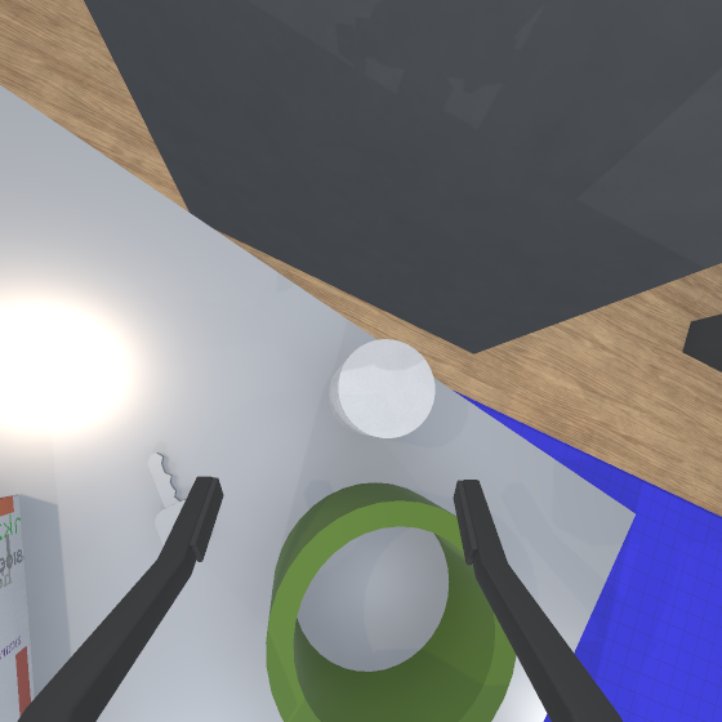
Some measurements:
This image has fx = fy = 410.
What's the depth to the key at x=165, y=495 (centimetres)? ~18.7 centimetres
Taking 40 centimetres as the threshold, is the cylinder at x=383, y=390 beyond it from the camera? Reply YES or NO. NO
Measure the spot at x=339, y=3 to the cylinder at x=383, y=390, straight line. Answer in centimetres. ~39.6 centimetres
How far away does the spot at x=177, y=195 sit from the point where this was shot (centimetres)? ~104.9 centimetres
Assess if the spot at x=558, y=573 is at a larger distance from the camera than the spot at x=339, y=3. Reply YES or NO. NO
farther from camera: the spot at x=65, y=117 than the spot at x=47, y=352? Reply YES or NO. YES
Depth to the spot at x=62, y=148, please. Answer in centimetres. ~20.4 centimetres
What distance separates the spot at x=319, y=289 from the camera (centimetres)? ~107.4 centimetres
